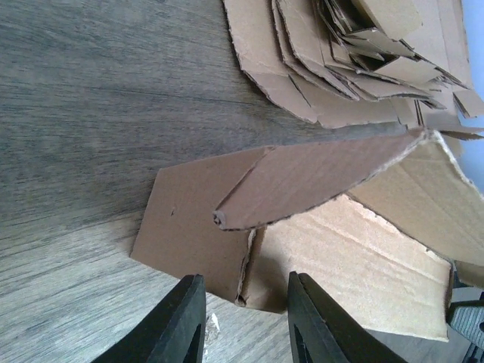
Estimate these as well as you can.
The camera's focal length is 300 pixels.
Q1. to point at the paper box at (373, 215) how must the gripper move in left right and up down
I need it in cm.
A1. right 5.9 cm, up 0.1 cm

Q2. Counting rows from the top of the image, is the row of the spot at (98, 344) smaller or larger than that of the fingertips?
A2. larger

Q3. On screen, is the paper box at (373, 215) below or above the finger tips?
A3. above

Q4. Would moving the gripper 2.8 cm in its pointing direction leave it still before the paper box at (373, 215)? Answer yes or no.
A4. yes

